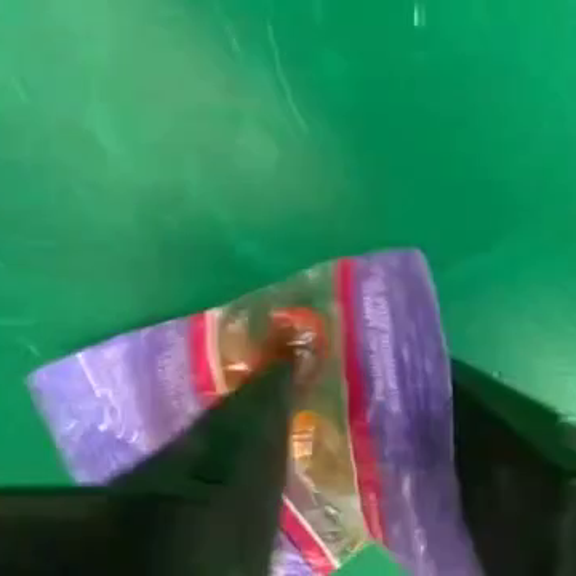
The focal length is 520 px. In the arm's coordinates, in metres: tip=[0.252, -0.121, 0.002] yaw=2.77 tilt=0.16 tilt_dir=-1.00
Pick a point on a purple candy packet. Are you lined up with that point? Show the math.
Purple candy packet: pixel (344, 360)
Going straight down, the gripper lands at: (372, 377)
Offset right in the image ≈ -0.005 m
Offset up in the image ≈ 0.008 m
Image right, in the arm's axes = (cos(yaw), sin(yaw)) = (cos(2.77), sin(2.77)) = (-0.932, 0.363)
Image up, in the arm's axes = (-sin(yaw), cos(yaw)) = (-0.363, -0.932)
Move = offset right × image right + offset up × image up = -0.005 × (-0.932, 0.363) + 0.008 × (-0.363, -0.932) = (0.002, -0.009) m
Target = tip + move = (0.252, -0.121) + (0.002, -0.009) = (0.254, -0.130) m
Distance to move = √(0.002² + (-0.009)²) = 0.009 m
Lined up (within 0.02 m)? 0.009 < 0.02, so yes
